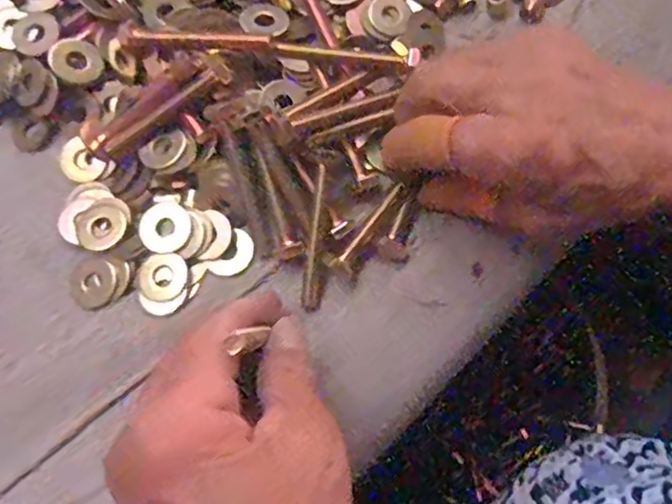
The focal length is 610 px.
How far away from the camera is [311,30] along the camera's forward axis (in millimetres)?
271

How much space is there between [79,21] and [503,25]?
19.4 cm

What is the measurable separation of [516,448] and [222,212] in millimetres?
200

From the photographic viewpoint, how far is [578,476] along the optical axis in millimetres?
311

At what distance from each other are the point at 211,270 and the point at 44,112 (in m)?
0.11

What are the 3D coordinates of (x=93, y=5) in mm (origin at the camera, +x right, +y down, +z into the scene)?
(-104, -108, 280)

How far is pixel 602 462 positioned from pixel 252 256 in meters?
0.21

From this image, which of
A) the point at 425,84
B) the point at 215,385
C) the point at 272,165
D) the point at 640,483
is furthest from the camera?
the point at 640,483

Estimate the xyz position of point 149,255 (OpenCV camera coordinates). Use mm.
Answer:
(-76, 0, 271)

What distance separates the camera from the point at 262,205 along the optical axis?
26.4 centimetres

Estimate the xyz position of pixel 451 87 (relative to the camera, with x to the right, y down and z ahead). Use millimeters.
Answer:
(43, -60, 218)

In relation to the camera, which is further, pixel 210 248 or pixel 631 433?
pixel 631 433

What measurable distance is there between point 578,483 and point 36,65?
327mm

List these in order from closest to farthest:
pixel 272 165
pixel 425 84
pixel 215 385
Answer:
pixel 215 385, pixel 425 84, pixel 272 165

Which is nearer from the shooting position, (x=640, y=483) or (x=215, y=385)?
(x=215, y=385)

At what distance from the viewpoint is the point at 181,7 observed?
10.64 inches

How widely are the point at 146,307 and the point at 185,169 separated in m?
0.06

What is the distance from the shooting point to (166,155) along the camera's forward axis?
27.4cm

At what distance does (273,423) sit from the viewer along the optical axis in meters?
0.20

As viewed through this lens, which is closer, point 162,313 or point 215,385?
point 215,385

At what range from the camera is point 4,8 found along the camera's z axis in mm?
294

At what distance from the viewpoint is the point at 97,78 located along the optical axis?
29.1cm

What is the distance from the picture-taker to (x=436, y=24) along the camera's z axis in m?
0.28
